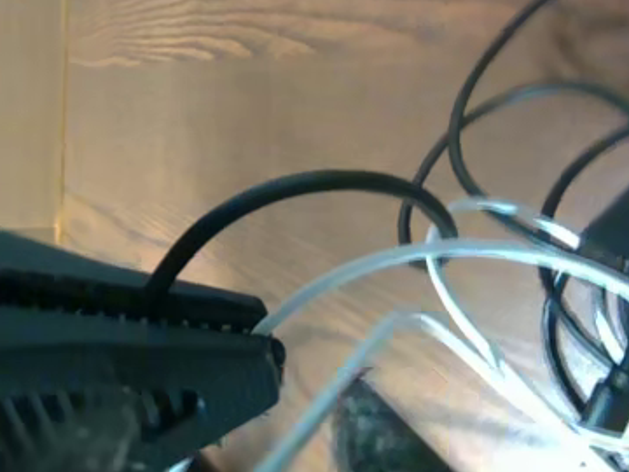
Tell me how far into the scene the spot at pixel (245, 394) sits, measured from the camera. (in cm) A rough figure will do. 10 cm
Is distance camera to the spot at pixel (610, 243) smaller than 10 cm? nope
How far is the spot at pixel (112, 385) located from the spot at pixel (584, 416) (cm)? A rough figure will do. 16 cm
